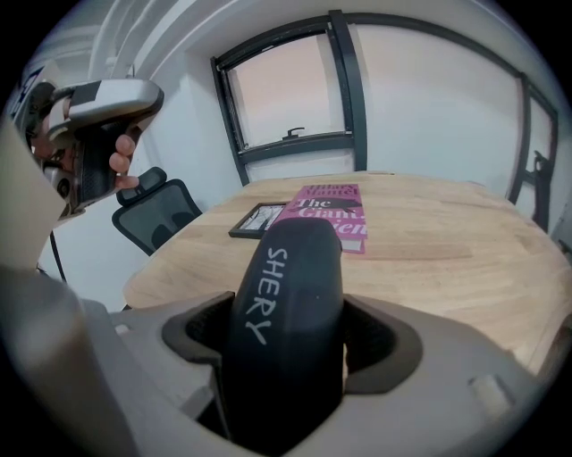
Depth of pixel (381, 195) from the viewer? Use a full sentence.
Pixel (381, 195) is at a depth of 33.1 centimetres.
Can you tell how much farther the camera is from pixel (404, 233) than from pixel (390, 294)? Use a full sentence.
Measured from the camera, pixel (404, 233) sits behind pixel (390, 294) by 7.2 centimetres.
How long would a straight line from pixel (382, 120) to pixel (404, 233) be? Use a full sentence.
The vector from pixel (382, 120) to pixel (404, 233) has a length of 87.0 centimetres.
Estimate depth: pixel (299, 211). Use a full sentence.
Pixel (299, 211) has a depth from the camera of 26.8 centimetres.
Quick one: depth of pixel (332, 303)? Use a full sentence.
The image puts pixel (332, 303) at a depth of 9.4 centimetres.
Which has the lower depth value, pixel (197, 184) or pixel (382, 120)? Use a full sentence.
Between pixel (197, 184) and pixel (382, 120), the one closer to the camera is pixel (382, 120).
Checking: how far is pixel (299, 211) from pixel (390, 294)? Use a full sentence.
The vector from pixel (299, 211) to pixel (390, 294) has a length of 20.3 centimetres.
